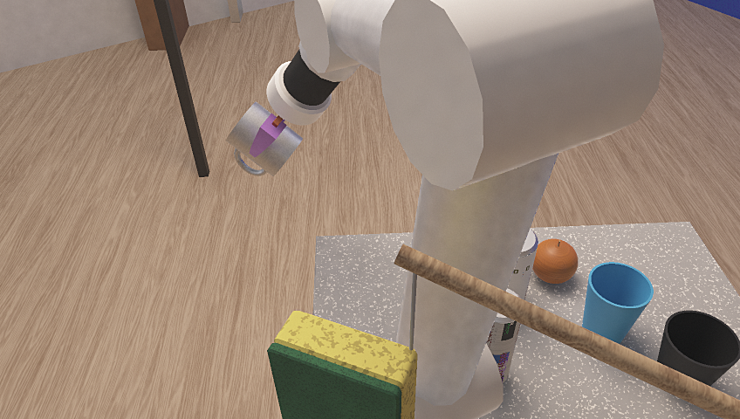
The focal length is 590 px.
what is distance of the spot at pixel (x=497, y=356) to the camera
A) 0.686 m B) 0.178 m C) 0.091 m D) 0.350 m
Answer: A) 0.686 m
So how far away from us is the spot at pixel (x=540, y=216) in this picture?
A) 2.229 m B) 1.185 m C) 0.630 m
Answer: A) 2.229 m
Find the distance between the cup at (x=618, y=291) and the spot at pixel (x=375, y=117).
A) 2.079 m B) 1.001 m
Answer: A) 2.079 m
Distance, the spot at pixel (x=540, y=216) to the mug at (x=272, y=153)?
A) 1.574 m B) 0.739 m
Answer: A) 1.574 m
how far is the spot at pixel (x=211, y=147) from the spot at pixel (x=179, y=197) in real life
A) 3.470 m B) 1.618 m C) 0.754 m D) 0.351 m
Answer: D) 0.351 m
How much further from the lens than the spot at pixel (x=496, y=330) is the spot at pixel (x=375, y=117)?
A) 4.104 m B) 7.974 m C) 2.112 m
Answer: C) 2.112 m
